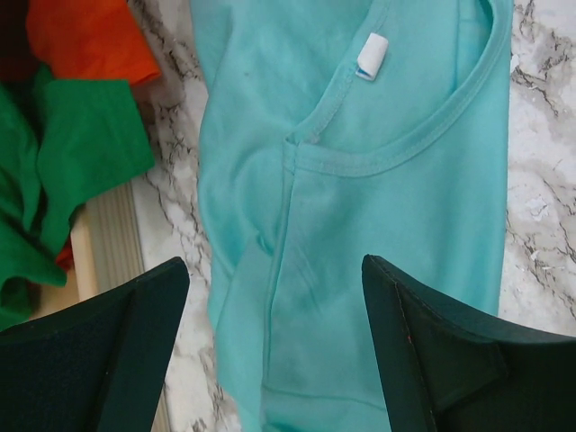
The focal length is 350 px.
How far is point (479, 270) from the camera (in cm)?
21.7
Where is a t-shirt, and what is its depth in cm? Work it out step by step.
Pixel: (333, 166)
Edge pixels: (202, 215), (505, 215)
Size in the image = 505 - 202 = 303 px
Physical size ≈ 19.0 cm
Depth = focal length * physical size / size in the image = 350 * 19.0 / 303 = 21.9 cm
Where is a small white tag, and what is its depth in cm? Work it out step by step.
Pixel: (371, 58)
Edge pixels: (362, 77), (380, 36)
Size in the image = sqrt((380 - 362)^2 + (77 - 36)^2) = 45 px
Physical size ≈ 2.8 cm
Depth = focal length * physical size / size in the image = 350 * 2.8 / 45 = 21.8 cm
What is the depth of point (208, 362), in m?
0.265
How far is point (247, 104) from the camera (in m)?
0.210
